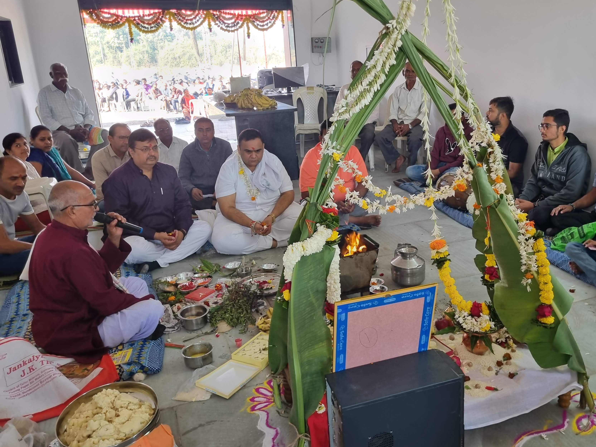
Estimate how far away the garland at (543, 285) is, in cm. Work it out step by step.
Opposite edges: (541, 237), (546, 323)
Physical size ≈ 31.6 cm
Size in pixels = sqrt((546 - 541)^2 + (323 - 237)^2) = 86 px
Focal length ≈ 540 px
Distance = focal length * physical size / size in pixels = 540 * 31.6 / 86 = 198.4 cm
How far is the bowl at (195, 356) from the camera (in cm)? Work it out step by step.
Opposite edges: (182, 354), (212, 354)
Physical size ≈ 14.1 cm
Size in pixels = 212 - 182 = 30 px
Distance = focal length * physical size / size in pixels = 540 * 14.1 / 30 = 253.8 cm
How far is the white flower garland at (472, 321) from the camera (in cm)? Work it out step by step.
Opposite edges: (455, 319), (494, 325)
Physical size ≈ 15.6 cm
Size in pixels = sqrt((494 - 455)^2 + (325 - 319)^2) = 39 px
Distance = focal length * physical size / size in pixels = 540 * 15.6 / 39 = 216.0 cm
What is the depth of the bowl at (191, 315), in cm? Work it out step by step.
Opposite edges: (177, 314), (207, 314)
Physical size ≈ 16.0 cm
Size in pixels = 207 - 177 = 30 px
Distance = focal length * physical size / size in pixels = 540 * 16.0 / 30 = 288.0 cm
